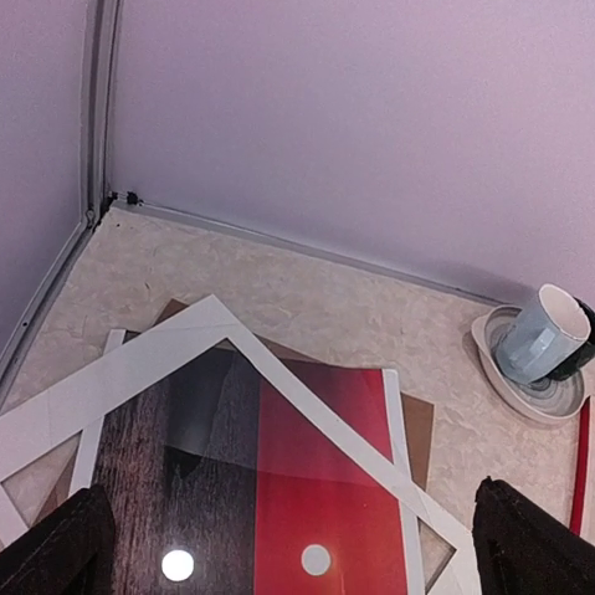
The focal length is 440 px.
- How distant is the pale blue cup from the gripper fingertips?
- 42.8 centimeters
